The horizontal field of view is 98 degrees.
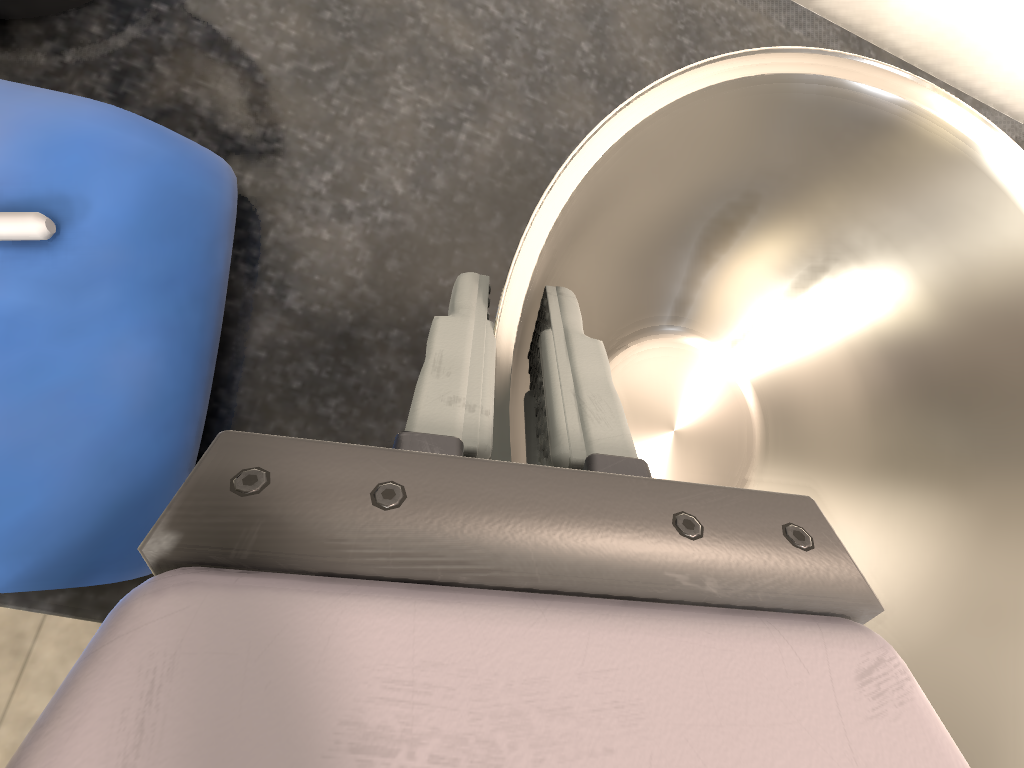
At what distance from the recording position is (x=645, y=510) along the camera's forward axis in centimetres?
6.7

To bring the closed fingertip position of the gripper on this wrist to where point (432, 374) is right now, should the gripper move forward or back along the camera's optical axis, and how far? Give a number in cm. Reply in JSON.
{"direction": "back", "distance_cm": 5.4}

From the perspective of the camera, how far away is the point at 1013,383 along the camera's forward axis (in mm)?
203

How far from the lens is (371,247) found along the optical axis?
29.2 cm

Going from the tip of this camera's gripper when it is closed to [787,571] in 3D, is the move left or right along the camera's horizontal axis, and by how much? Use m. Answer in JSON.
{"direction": "right", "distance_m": 0.039}

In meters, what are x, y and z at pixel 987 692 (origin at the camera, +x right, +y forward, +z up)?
(0.178, 0.168, -0.115)

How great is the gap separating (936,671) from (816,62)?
23.9cm

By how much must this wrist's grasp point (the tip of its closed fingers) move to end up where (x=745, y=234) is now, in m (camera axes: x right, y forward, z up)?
(0.122, 0.081, 0.055)

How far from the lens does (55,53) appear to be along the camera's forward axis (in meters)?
0.263

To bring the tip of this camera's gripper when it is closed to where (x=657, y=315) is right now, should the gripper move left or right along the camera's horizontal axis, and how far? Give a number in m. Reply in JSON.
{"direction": "right", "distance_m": 0.084}

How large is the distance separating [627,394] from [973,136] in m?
0.173

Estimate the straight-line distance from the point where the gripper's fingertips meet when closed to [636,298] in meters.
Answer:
0.118

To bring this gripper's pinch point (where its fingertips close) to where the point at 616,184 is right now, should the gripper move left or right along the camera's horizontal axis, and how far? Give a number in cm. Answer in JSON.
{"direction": "right", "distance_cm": 4.0}

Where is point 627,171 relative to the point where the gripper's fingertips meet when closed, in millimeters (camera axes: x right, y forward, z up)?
(44, 16, 57)

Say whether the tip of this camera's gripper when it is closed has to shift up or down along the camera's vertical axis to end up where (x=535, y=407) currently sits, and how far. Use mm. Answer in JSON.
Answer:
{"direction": "down", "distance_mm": 30}

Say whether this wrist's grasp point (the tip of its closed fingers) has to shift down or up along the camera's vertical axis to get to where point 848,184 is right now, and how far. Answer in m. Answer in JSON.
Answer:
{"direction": "up", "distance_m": 0.068}

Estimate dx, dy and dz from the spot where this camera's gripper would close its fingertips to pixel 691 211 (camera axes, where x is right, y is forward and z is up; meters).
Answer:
(0.088, 0.066, 0.061)

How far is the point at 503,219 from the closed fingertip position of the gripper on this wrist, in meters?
0.188

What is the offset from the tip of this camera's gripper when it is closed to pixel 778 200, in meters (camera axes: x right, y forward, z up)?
(0.129, 0.065, 0.066)

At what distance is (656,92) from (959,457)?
227 millimetres
